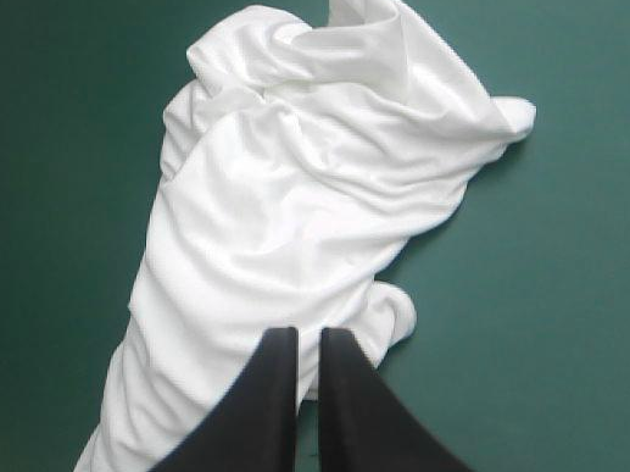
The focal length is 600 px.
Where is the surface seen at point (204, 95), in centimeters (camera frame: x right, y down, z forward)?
(-7.8, -9.9, 41.8)

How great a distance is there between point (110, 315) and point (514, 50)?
1.147 ft

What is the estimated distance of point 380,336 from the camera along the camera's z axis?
0.36m

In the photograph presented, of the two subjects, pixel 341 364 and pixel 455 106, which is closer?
pixel 341 364

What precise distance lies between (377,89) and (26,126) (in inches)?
11.09

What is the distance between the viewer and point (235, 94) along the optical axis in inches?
15.96

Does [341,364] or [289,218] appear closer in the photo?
[341,364]

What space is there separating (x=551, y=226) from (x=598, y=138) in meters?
0.08

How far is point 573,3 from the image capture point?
1.532 feet

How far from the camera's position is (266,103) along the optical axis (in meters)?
0.41

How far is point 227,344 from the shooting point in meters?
0.33

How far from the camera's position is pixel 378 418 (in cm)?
8.6

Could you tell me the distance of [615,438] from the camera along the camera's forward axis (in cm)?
34.3

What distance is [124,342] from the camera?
0.37m

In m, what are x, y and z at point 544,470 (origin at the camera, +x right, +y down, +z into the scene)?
(0.125, 0.127, 0.340)

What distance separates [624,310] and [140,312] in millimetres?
287

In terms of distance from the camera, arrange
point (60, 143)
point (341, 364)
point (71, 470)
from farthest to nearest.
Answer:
1. point (60, 143)
2. point (71, 470)
3. point (341, 364)

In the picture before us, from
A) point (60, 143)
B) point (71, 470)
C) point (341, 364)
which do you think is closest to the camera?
point (341, 364)

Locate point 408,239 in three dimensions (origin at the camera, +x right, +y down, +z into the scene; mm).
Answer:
(62, 2, 401)

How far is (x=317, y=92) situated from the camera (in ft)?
1.33

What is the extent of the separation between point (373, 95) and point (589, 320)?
0.633 feet

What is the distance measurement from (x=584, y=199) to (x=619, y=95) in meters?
0.09

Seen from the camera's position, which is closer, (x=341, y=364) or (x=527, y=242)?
(x=341, y=364)
